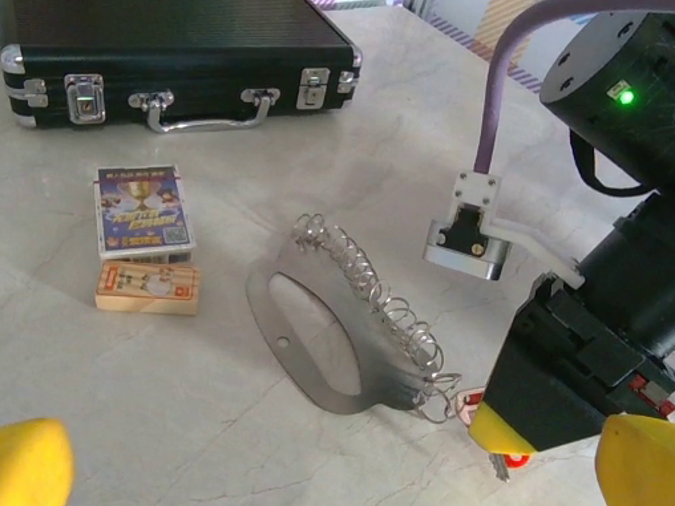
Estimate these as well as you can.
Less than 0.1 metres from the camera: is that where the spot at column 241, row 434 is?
No.
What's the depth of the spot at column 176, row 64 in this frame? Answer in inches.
16.2 inches.
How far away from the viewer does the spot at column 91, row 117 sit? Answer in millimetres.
408 millimetres.
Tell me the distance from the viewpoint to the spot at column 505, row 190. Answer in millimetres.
511 millimetres.
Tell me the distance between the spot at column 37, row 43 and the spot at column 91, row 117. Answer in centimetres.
6.2 centimetres.
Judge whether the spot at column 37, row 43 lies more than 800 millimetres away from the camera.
No.
